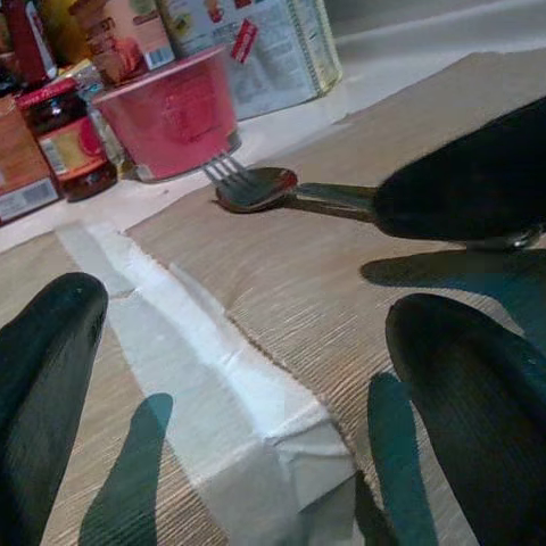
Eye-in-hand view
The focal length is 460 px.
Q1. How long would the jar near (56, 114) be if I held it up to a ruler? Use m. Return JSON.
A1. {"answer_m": 0.105}

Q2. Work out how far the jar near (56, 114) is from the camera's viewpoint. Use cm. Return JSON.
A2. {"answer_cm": 42.6}

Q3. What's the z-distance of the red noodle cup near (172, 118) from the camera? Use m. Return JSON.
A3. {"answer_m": 0.375}

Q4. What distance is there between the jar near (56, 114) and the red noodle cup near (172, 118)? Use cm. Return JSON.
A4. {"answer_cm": 12.5}

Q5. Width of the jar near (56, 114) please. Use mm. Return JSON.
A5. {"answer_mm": 54}

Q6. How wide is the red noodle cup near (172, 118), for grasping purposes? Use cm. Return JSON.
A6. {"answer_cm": 10.1}

